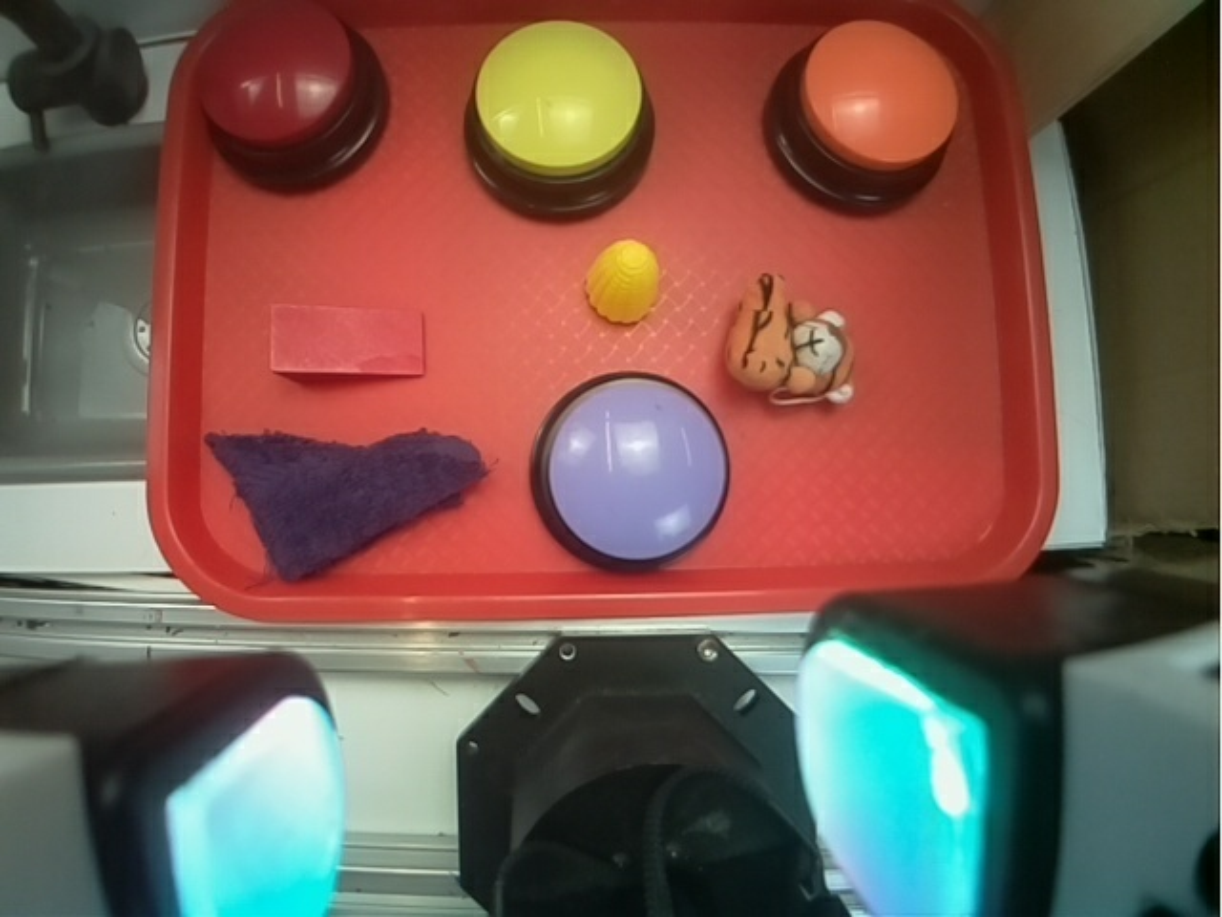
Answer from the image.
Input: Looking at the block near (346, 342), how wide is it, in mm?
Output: 30 mm
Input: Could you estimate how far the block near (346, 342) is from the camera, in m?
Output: 0.272 m
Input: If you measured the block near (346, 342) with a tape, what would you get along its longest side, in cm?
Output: 6.4 cm
